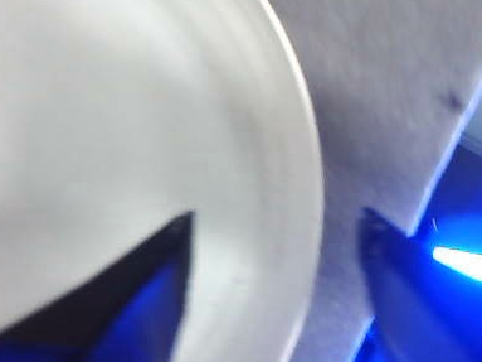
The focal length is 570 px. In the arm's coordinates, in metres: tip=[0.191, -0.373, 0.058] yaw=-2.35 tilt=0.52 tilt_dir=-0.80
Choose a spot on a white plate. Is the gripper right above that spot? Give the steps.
White plate: pixel (84, 77)
Going straight down, the gripper lands at: (276, 223)
Gap right in the image ≈ -0.063 m
Gap up in the image ≈ 0.048 m
Image right, in the arm's axes = (cos(yaw), sin(yaw)) = (cos(-2.35), sin(-2.35)) = (-0.703, -0.711)
Image up, in the arm's axes = (-sin(yaw), cos(yaw)) = (0.711, -0.703)
Move = gap right × image right + gap up × image up = -0.063 × (-0.703, -0.711) + 0.048 × (0.711, -0.703) = (0.078, 0.011) m
New position = tip + move = (0.191, -0.373) + (0.078, 0.011) = (0.269, -0.362) m
Length of the move = √(0.078² + 0.011²) = 0.079 m
Lined up (within 0.02 m)? 0.079 ≥ 0.02, so no
